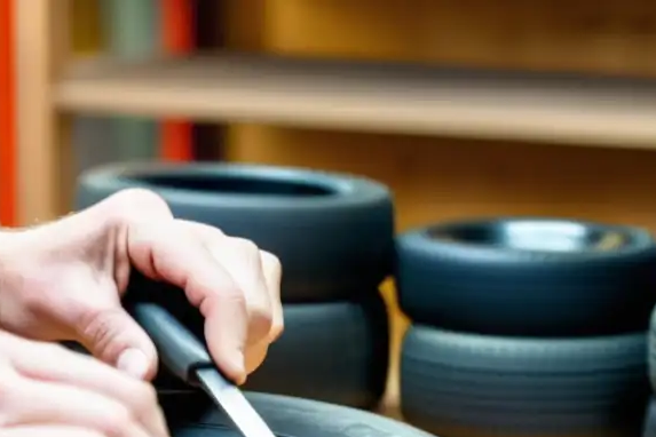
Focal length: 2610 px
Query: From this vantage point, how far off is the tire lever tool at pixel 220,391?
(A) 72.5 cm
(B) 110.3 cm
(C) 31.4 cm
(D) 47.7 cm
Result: (B) 110.3 cm
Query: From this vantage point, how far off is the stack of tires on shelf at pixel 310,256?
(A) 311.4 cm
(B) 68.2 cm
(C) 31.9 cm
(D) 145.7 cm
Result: (D) 145.7 cm
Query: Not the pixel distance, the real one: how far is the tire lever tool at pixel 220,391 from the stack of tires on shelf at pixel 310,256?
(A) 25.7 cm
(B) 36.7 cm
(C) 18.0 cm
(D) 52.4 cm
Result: (B) 36.7 cm
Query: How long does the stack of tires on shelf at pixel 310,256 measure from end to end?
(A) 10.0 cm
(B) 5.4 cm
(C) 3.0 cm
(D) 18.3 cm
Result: (D) 18.3 cm
